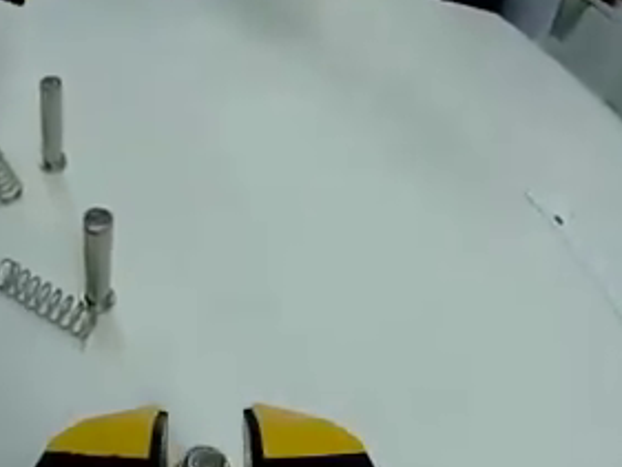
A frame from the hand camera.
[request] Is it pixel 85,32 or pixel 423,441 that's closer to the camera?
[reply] pixel 423,441
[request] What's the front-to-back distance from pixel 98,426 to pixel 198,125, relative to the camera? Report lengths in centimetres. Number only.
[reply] 22.7
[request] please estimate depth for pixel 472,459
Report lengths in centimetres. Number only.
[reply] 21.9
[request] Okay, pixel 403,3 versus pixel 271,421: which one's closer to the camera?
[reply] pixel 271,421
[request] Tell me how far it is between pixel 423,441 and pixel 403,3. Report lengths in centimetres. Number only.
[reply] 73.1
